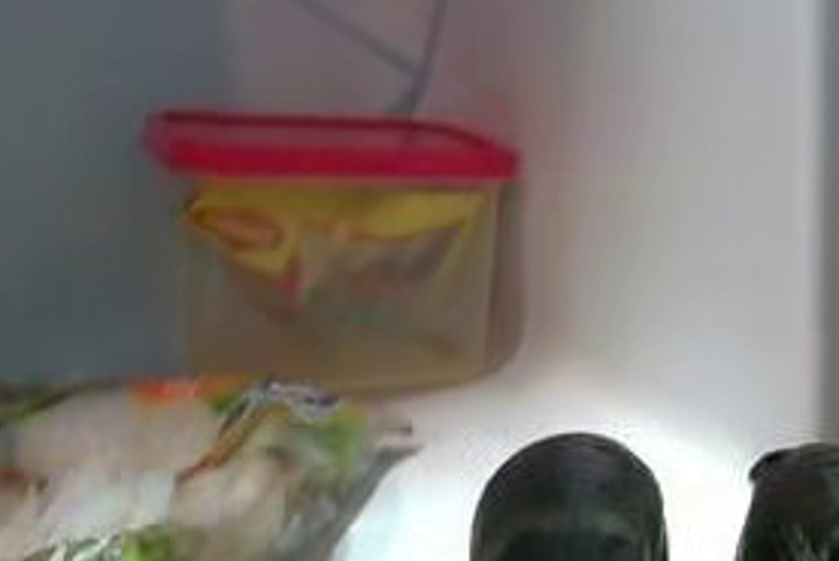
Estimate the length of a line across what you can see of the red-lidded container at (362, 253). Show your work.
Real span ≈ 9.4 cm
Edge pixels: (187, 246), (496, 259)
Span in the image = sqrt((496 - 187)^2 + (259 - 246)^2) = 309 px
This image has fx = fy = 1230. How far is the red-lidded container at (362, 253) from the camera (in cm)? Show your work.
Distance = focal length * real span / span in the image = 1230 * 9.4 / 309 = 37.4 cm
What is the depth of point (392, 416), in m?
0.328
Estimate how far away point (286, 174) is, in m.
0.355
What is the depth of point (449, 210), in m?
0.352
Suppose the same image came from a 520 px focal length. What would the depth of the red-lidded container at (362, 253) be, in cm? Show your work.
Distance = focal length * real span / span in the image = 520 * 9.4 / 309 = 15.8 cm
